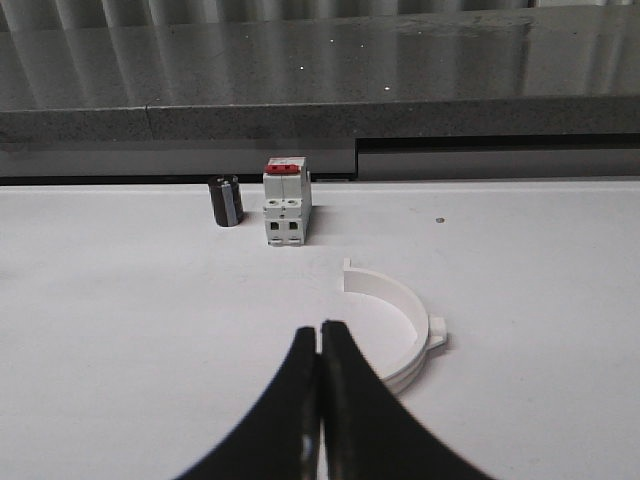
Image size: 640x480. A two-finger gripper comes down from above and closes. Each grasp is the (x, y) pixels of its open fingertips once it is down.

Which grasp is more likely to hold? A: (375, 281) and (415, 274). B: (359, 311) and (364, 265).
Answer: B

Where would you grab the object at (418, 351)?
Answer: [[396, 322], [440, 314]]

